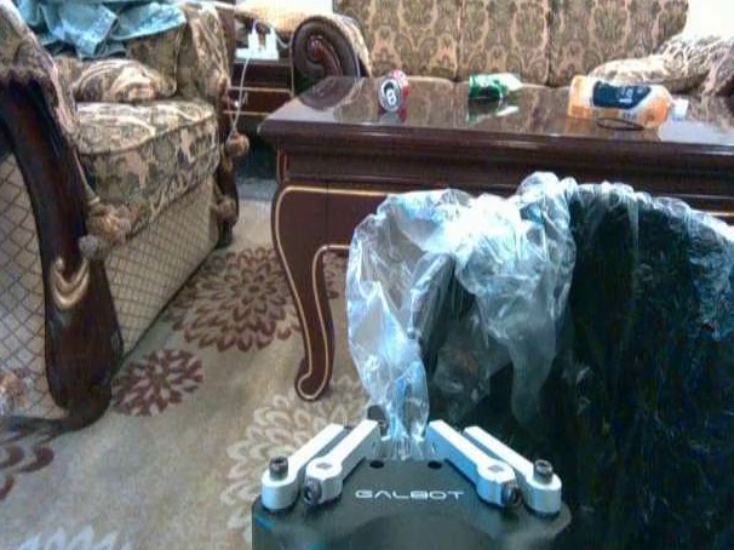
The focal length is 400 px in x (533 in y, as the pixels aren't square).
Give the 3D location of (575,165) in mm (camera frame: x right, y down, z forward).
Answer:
(404, -159, 750)

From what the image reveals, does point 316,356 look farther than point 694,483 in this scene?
Yes

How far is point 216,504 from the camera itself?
0.768 meters

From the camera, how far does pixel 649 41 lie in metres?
2.225

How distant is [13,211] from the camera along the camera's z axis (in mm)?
735

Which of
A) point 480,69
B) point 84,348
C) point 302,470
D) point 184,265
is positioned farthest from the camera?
point 480,69

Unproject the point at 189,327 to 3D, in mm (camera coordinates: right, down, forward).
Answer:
(-540, 120, 1207)

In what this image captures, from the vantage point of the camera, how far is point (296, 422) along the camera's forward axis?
93.4 centimetres

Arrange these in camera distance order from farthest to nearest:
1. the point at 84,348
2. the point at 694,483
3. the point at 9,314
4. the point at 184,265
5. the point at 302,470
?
the point at 184,265 → the point at 84,348 → the point at 9,314 → the point at 694,483 → the point at 302,470

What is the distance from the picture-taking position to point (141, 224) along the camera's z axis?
97.5 cm

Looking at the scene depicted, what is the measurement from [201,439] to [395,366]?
2.793ft

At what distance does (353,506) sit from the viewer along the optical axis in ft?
0.375

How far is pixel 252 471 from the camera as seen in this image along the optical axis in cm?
82.6

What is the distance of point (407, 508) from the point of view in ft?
0.370

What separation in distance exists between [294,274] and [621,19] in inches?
93.21

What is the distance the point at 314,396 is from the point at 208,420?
250 mm

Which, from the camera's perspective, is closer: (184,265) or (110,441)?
(110,441)

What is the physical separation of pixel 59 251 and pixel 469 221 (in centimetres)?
88.2

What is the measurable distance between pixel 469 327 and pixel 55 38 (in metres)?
1.466

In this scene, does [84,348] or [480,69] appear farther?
[480,69]

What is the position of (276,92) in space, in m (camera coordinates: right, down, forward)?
(-0.451, -0.686, 1.995)

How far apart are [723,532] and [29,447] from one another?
1.151 metres

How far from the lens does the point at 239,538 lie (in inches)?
28.28
